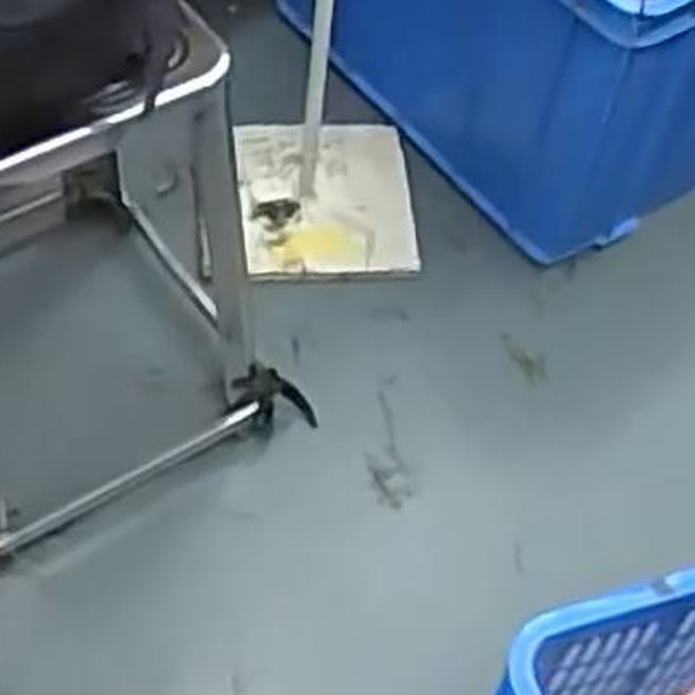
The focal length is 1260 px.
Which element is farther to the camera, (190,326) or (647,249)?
(647,249)

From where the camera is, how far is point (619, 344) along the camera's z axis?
1503mm

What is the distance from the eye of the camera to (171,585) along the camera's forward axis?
1.242m

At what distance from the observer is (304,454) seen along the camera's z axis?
1327 mm

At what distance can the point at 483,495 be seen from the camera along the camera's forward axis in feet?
4.301

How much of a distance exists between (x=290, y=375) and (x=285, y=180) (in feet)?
0.956

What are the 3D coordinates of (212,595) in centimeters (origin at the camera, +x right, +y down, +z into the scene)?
(-13.1, 24.1, 124.2)

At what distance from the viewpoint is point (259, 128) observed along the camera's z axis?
1.603m

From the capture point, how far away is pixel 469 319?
4.761ft

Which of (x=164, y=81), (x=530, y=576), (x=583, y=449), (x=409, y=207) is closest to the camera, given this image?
(x=164, y=81)

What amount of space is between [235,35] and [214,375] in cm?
53.8

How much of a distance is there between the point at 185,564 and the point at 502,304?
0.481 metres

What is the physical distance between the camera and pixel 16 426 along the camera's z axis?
1.381 m

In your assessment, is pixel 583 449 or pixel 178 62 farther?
pixel 583 449

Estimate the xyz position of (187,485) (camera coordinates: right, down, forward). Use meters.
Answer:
(-0.165, 0.141, 1.303)

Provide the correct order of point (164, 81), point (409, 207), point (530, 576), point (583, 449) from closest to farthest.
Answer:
point (164, 81), point (530, 576), point (583, 449), point (409, 207)

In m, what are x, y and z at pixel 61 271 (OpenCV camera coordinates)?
(-0.336, -0.089, 1.472)

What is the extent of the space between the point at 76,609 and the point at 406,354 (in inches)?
17.70

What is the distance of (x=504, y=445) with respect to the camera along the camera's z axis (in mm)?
1354

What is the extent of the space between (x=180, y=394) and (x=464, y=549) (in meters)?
0.353

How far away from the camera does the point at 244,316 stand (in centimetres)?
142.1

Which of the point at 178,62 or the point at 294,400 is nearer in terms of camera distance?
the point at 178,62

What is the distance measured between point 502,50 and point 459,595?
612mm
